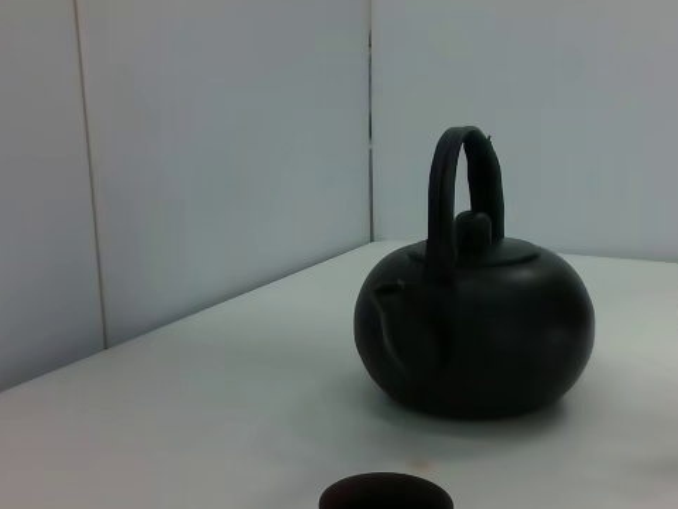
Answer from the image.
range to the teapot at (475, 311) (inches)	17.4
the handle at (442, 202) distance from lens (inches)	17.6
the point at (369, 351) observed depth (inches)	18.8
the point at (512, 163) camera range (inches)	34.8
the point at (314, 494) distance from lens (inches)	15.6
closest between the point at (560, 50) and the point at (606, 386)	point at (606, 386)
